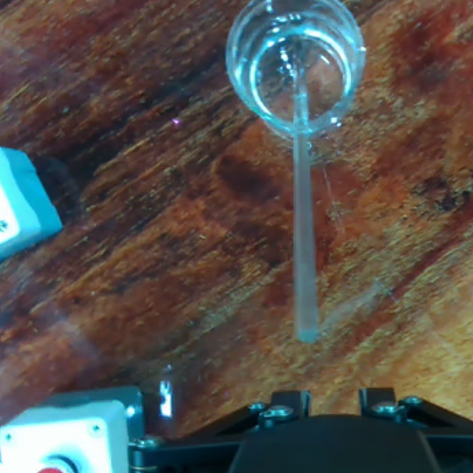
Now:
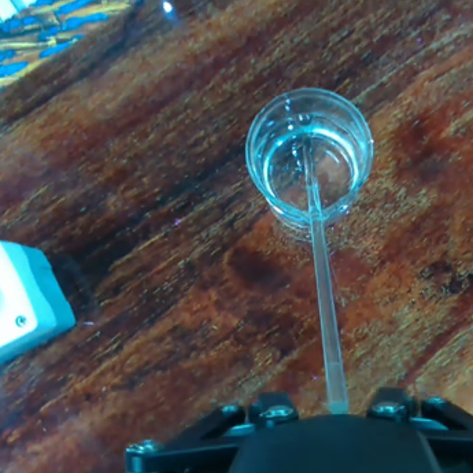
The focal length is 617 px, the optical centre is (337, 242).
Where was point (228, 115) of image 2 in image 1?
[215, 12]
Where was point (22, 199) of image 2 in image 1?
[3, 98]
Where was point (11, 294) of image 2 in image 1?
out of view
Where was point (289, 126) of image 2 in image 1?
[275, 28]
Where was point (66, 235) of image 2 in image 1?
[49, 137]
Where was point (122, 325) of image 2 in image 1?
[109, 231]
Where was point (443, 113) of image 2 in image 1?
[448, 15]
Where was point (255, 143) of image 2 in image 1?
[239, 45]
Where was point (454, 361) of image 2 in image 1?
[443, 278]
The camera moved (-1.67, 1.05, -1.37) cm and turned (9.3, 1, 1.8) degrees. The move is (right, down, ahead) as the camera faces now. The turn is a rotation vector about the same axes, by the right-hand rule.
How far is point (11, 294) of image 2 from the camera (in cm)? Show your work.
Match in image 1: out of view, so can't triangulate
Estimated depth ~ 43.2 cm
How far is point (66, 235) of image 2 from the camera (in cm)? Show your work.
Match in image 1: (49, 137)
Lens distortion: small
Corrected for the turn = (49, 137) rotated by (-9.3, -1, -1.8) degrees = (38, 247)
Parallax in x = 38 - 66 = -28 px
Pixels from centre = 38 - 337 = -299 px
Depth = (focal length * move right - pixels from centre * move ahead) / parallax = (617 * (-1.67) - (-299) * (-1.37)) / (-28) = (-1030.39 - 409.63) / (-28) = -1440.02 / (-28) = 51.4 cm
